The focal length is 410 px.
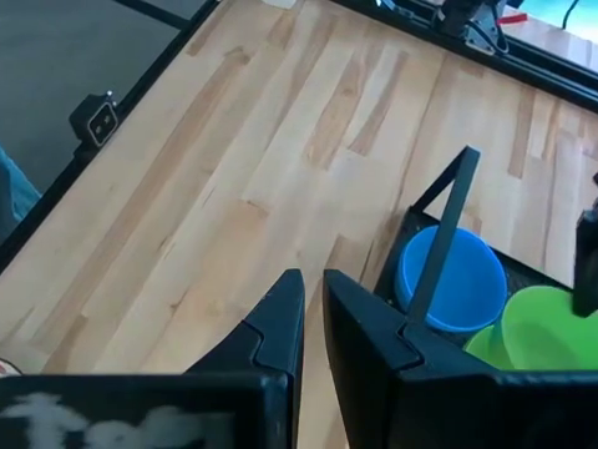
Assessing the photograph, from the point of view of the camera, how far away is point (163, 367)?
41.2cm

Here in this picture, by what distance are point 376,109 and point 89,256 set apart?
0.443m

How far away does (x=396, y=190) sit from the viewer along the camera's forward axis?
1.832 feet

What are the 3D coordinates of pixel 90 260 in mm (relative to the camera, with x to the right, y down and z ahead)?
(-233, 40, 443)

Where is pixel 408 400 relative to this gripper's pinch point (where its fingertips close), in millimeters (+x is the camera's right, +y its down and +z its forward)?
(9, 7, -51)

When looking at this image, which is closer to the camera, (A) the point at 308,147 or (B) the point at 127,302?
(B) the point at 127,302

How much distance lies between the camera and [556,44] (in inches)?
29.29

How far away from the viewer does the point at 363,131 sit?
0.592 meters

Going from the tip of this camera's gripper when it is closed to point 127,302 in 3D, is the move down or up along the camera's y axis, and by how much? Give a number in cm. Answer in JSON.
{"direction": "down", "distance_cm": 6.6}

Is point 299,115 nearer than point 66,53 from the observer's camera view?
Yes

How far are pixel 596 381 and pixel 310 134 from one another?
0.555m

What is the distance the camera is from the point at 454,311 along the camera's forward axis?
0.469 meters

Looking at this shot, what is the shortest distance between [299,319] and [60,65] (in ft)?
6.066

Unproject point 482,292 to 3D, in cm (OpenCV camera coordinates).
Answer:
(20.5, 7.6, 46.1)

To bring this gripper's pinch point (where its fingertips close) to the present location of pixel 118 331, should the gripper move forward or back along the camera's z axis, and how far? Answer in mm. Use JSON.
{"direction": "forward", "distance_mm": 308}

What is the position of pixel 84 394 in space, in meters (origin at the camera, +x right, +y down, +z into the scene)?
(-0.018, 0.014, 0.033)

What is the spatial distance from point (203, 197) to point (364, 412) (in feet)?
1.476

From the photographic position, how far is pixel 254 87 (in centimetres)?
59.0

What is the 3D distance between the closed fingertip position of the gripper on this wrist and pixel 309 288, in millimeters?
371

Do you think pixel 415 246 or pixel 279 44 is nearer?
pixel 415 246

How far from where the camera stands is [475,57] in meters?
0.698

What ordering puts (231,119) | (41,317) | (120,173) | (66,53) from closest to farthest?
(41,317)
(120,173)
(231,119)
(66,53)

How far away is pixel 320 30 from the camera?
66.6 centimetres

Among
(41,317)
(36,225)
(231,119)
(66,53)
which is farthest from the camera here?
(66,53)

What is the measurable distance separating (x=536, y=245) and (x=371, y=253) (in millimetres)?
238

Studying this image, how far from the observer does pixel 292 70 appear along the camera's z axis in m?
0.617

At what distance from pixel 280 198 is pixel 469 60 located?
1.437ft
